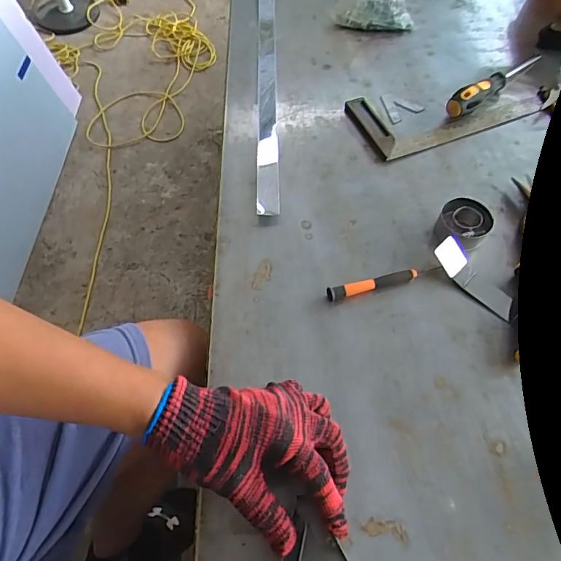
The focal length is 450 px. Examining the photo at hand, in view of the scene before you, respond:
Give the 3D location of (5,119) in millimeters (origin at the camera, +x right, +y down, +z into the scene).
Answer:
(-844, -493, 1389)

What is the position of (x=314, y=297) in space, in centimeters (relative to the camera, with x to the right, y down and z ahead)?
(3.5, 1.8, 47.2)

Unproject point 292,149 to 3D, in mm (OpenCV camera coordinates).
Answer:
(15, -168, 583)

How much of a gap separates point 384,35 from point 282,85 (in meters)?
0.212

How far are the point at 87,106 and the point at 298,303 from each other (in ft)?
5.460

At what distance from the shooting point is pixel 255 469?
0.334m

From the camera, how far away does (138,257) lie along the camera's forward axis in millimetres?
1409

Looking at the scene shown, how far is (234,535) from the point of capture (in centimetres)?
36.3

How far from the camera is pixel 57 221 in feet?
4.892

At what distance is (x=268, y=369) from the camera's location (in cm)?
43.2

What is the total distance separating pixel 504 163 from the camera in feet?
1.858

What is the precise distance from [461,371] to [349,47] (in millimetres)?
525

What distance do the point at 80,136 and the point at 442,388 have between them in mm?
1657

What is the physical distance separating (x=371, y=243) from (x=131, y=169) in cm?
130.1

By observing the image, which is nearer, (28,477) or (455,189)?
(28,477)

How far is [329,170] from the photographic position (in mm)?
565

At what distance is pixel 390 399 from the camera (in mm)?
418

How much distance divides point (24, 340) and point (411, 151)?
480 mm

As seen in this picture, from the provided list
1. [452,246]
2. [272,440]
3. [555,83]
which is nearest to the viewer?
[272,440]

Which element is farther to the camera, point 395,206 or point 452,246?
point 395,206

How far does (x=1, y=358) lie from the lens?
29.2 cm

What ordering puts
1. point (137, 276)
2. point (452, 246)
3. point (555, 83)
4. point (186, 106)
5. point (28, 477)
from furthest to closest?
point (186, 106)
point (137, 276)
point (555, 83)
point (452, 246)
point (28, 477)

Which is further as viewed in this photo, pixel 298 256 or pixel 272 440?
pixel 298 256
